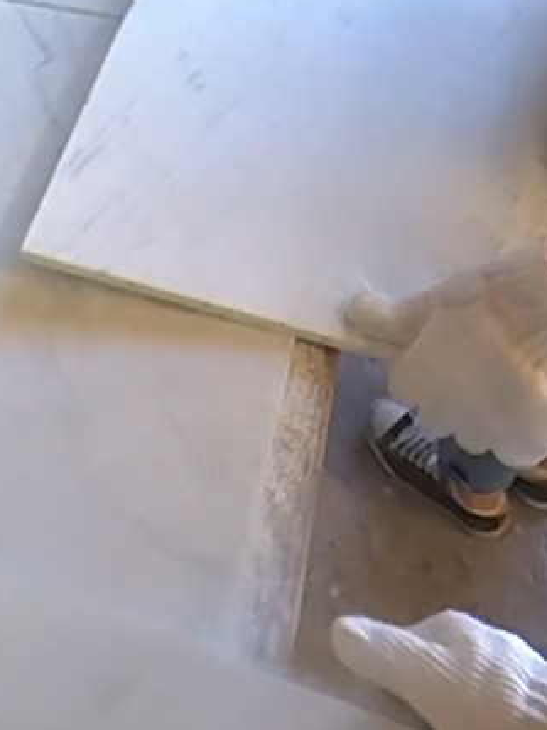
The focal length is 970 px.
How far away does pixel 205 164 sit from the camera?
577mm

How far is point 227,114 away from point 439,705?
359mm

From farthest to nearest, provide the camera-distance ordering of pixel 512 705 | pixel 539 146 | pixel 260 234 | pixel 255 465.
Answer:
pixel 539 146 > pixel 260 234 > pixel 255 465 > pixel 512 705

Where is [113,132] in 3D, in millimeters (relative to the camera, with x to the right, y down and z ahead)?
(-96, -139, 572)

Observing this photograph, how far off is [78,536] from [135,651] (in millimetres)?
61

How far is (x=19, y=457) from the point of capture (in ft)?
1.62

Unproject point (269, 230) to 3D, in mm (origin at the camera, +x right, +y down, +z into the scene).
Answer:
(-3, -79, 568)

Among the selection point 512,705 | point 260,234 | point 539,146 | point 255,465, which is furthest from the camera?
point 539,146

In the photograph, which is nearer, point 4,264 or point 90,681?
point 90,681

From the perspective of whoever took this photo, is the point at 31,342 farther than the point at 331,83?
No

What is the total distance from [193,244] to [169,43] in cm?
15.0

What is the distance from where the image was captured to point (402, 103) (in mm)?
626

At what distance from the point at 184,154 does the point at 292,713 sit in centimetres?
31.5

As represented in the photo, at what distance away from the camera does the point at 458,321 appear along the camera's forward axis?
49.7 centimetres

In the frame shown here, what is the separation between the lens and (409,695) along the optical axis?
0.45m

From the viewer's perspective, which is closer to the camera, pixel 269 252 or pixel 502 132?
pixel 269 252

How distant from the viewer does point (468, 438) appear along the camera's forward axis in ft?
1.72

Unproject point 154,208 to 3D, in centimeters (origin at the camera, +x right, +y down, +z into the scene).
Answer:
(-6.9, -9.1, 55.9)

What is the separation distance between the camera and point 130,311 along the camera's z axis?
543 mm

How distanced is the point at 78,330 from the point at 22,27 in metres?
0.24

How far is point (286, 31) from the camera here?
2.097 feet

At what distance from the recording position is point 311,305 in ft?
1.79

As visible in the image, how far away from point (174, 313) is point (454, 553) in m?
0.91
